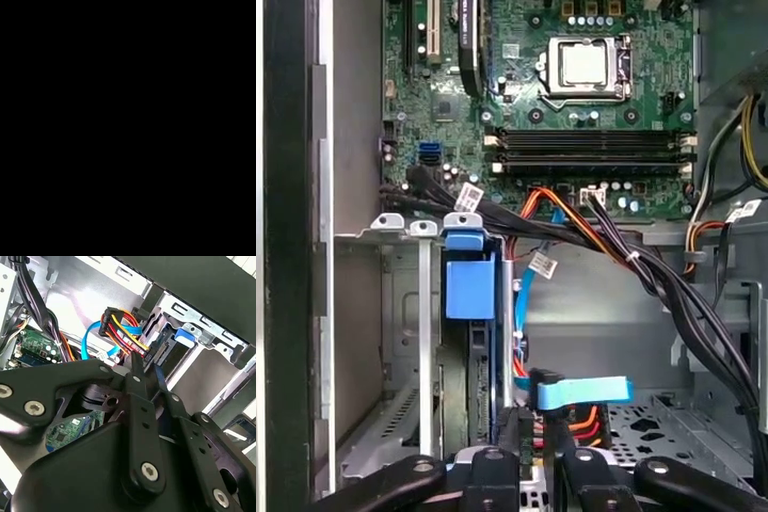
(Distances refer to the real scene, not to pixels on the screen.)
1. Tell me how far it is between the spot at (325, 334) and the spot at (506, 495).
12.1 cm.
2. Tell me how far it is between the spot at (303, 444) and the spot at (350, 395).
7.8 cm.
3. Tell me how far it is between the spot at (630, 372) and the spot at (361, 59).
31.0 cm.
